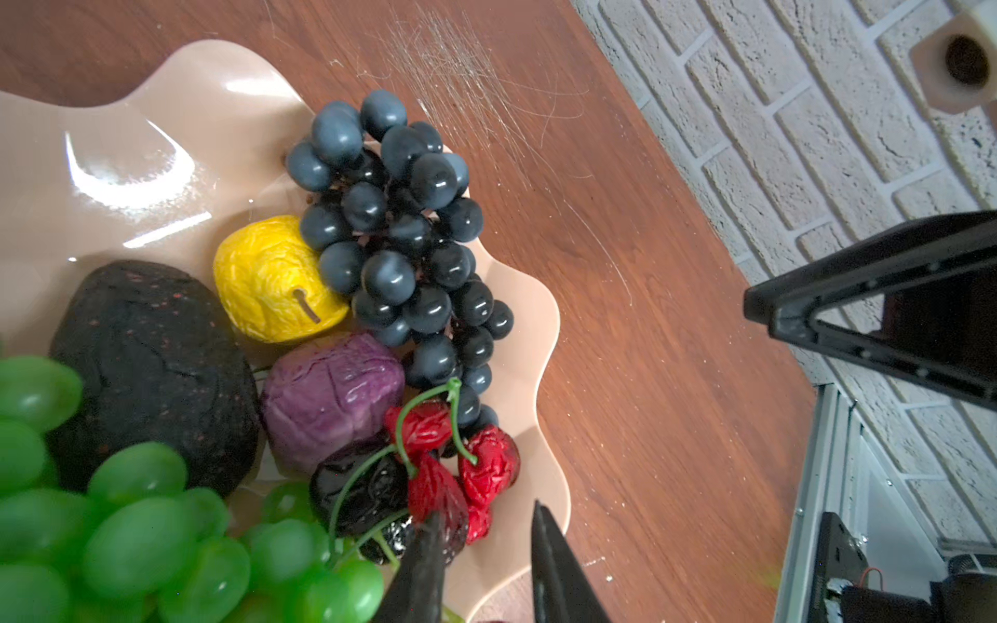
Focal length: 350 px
Which direction in the image should the fruit bowl at [136, 178] move to be in line with the gripper? Say right or left. Answer: right
Based on this photo, does the yellow fruit at [268, 278] appear left of the end effector? Answer: yes
If the camera-carrying gripper advances 4.1 centimeters, do the fingertips travel past the point even with the yellow fruit at [268, 278]? Answer: no
